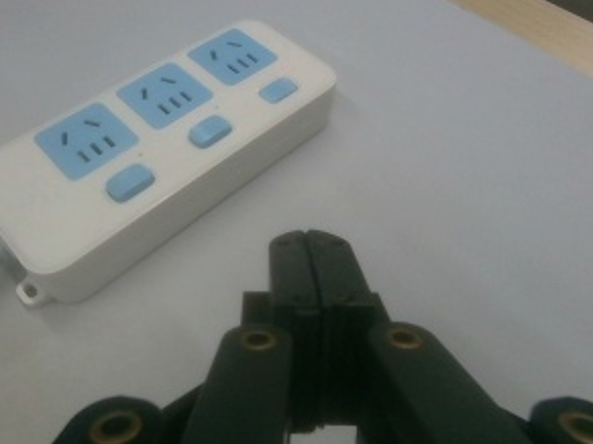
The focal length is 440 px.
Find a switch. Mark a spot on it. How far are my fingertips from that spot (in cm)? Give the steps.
Where the fingertips would meet: pixel (301, 263), depth ≈ 11.2 cm
Switch: pixel (129, 182), depth ≈ 17.6 cm
Forward = object depth - fingertip depth = 17.6 - 11.2 = 6.4 cm
Right of the fingertips ≈ -6.3 cm
Down from the fingertips ≈ -2.9 cm
Distance = √(forward² + right² + down²) = √(6.4² + (-6.3)² + (-2.9)²) = 9.4 cm
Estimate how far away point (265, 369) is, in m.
0.066
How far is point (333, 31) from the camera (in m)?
0.284
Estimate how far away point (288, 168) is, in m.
0.226
